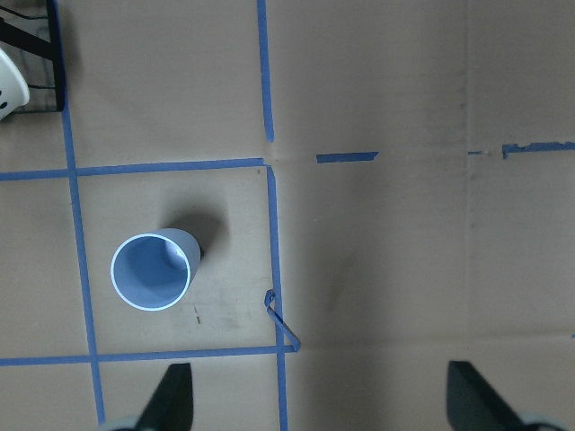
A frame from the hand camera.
How far must you still advance to be level with the cup seen at (154, 264) in metres? No need to be exact. Answer: 0.33 metres
The cup seen at (154, 264) sits on which side of the fingers, left or right? Answer: left
